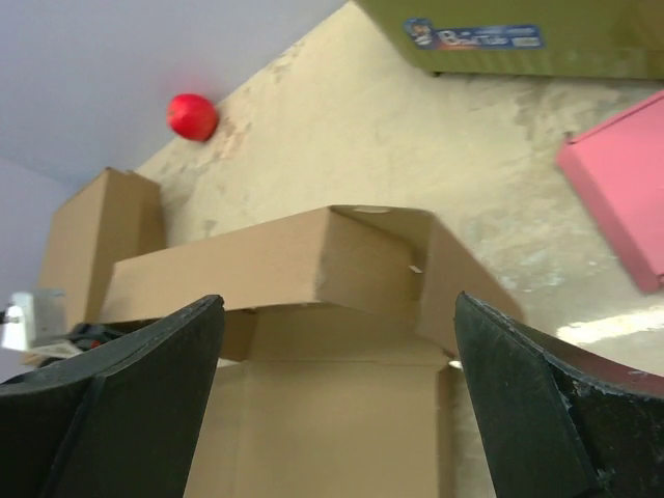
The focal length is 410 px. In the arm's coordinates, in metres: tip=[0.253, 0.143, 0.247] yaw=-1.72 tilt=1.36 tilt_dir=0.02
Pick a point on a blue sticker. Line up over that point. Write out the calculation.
Blue sticker: at (515, 36)
Going straight down, the gripper lands at: (439, 345)
Offset right in the picture ~ 0.066 m
Offset up in the picture ~ 0.239 m
Picture right, in the arm's axes = (cos(yaw), sin(yaw)) = (cos(-1.72), sin(-1.72)) = (-0.149, -0.989)
Picture up, in the arm's axes = (-sin(yaw), cos(yaw)) = (0.989, -0.149)
Move = offset right * picture right + offset up * picture up = 0.066 * (-0.149, -0.989) + 0.239 * (0.989, -0.149) = (0.227, -0.101) m
New position = tip + move = (0.253, 0.143) + (0.227, -0.101) = (0.480, 0.042) m
Distance to move = sqrt(0.227**2 + (-0.101)**2) = 0.248 m
Already lined up (within 0.02 m)? 0.248 >= 0.02, so no
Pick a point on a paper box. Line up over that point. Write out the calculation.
Paper box: at (330, 409)
Going straight down, the gripper lands at: (439, 345)
Offset right in the picture ~ -0.178 m
Offset up in the picture ~ -0.019 m
Picture right, in the arm's axes = (cos(yaw), sin(yaw)) = (cos(-1.72), sin(-1.72)) = (-0.149, -0.989)
Picture up, in the arm's axes = (-sin(yaw), cos(yaw)) = (0.989, -0.149)
Move = offset right * picture right + offset up * picture up = -0.178 * (-0.149, -0.989) + (-0.019) * (0.989, -0.149) = (0.008, 0.179) m
New position = tip + move = (0.253, 0.143) + (0.008, 0.179) = (0.261, 0.322) m
Distance to move = sqrt(0.008**2 + 0.179**2) = 0.179 m
Already lined up (within 0.02 m)? 0.179 >= 0.02, so no
